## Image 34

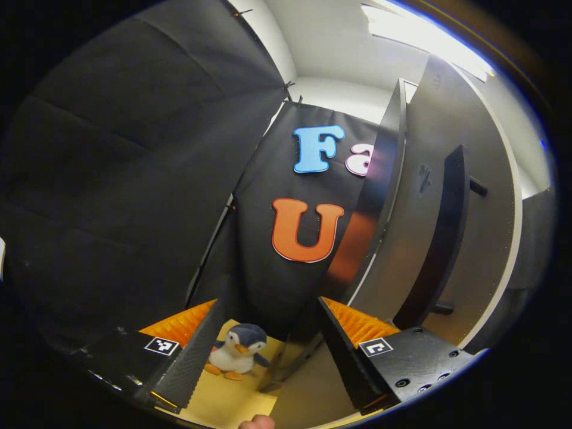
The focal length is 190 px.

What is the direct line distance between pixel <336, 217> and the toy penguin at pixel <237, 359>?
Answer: Roughly 737 mm
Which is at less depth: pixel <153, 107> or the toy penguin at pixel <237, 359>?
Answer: The toy penguin at pixel <237, 359>
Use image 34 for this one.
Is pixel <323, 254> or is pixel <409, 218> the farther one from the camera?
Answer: Pixel <323, 254>
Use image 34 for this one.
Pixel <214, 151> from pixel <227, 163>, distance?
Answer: Roughly 107 mm
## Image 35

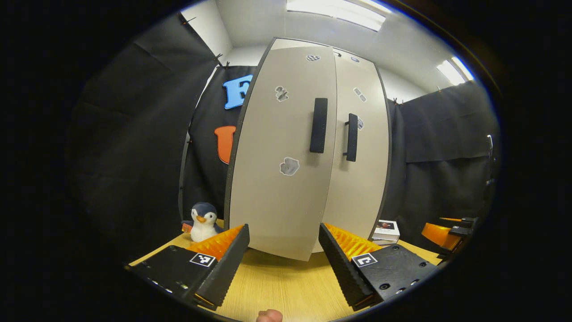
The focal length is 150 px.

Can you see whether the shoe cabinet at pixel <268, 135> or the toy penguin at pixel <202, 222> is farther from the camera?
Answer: The toy penguin
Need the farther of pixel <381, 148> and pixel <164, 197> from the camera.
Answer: Pixel <164, 197>
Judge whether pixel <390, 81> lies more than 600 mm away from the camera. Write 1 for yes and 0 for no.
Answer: 1
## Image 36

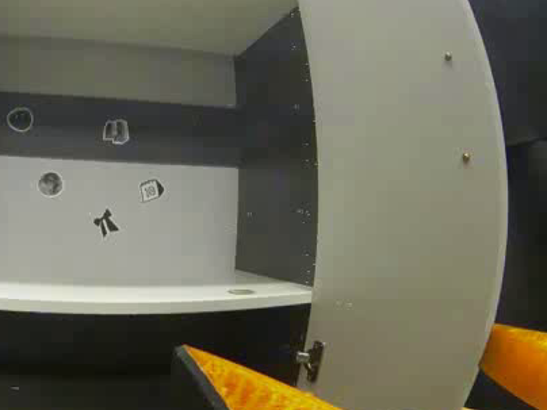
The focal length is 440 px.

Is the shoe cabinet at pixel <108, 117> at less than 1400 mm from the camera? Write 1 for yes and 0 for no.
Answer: 1
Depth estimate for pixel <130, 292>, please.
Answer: Roughly 455 mm
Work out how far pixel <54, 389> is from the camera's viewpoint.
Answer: Roughly 489 mm
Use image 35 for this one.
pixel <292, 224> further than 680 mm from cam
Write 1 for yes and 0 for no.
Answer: 0
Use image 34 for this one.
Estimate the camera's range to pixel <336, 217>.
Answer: Roughly 850 mm
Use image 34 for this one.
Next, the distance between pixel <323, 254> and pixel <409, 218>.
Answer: Roughly 604 mm
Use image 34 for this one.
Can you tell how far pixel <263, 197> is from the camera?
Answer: Roughly 892 mm
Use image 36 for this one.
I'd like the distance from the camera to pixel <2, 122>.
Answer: Roughly 548 mm
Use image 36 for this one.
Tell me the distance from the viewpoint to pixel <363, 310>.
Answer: Roughly 425 mm
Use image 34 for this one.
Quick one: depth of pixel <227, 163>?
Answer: Roughly 782 mm
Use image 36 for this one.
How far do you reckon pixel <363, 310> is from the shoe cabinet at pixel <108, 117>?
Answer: Roughly 497 mm
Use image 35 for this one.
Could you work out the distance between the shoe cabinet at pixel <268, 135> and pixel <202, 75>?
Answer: Roughly 1040 mm
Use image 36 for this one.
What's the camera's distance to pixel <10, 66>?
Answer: Roughly 550 mm
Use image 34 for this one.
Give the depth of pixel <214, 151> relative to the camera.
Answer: Roughly 682 mm
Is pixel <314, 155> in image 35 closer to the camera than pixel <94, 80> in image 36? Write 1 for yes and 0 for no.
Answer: 1
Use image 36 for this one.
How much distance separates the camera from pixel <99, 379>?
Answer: Roughly 550 mm
